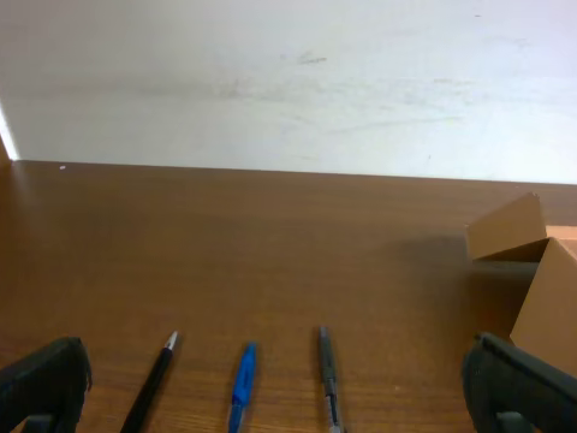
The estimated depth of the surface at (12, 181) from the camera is 59cm.
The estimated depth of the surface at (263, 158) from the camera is 63cm.
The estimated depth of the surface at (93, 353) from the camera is 31cm.
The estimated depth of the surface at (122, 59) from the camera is 57cm.
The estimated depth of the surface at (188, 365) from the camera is 30cm.
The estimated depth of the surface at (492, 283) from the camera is 39cm.
